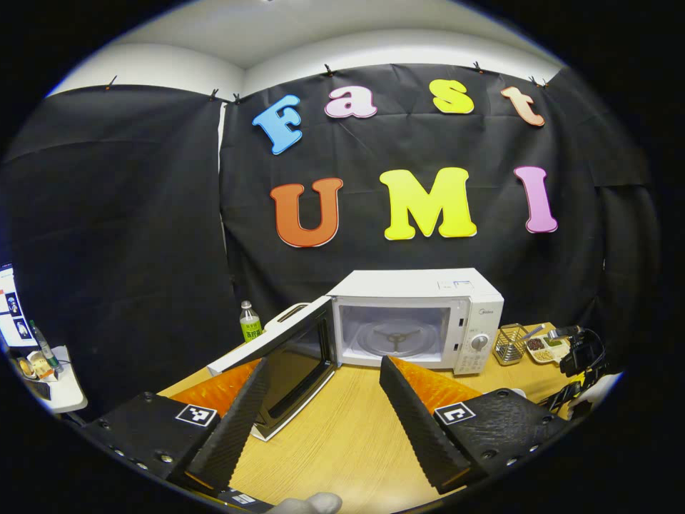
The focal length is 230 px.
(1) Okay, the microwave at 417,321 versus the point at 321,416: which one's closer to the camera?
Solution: The point at 321,416.
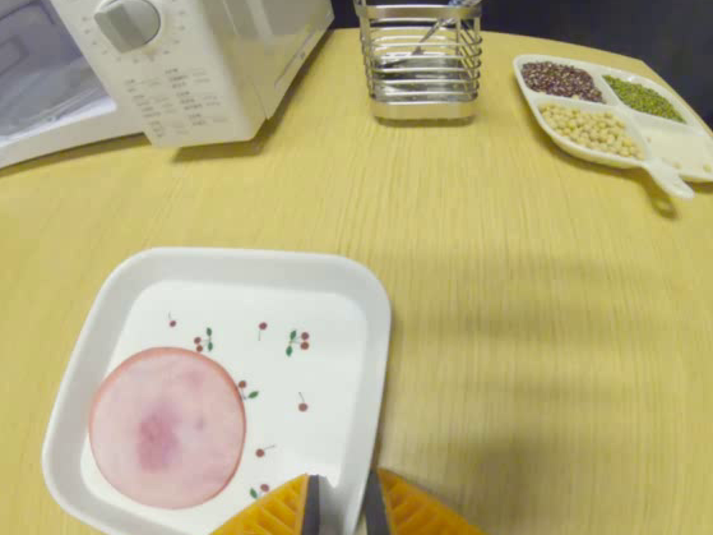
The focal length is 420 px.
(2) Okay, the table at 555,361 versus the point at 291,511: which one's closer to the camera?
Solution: The point at 291,511.
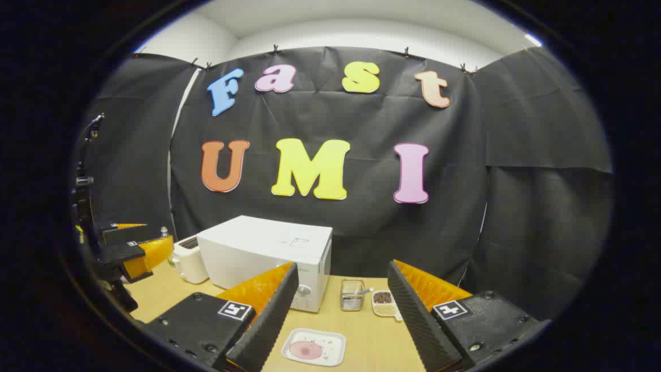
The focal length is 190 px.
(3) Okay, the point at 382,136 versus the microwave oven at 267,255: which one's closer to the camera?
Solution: The microwave oven at 267,255.
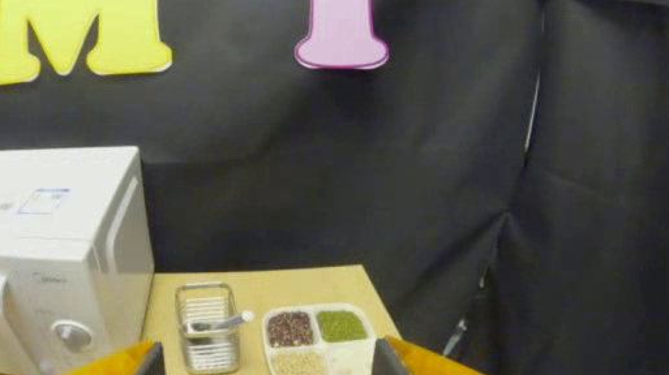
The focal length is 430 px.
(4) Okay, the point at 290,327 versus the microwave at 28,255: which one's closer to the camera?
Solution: The microwave at 28,255.
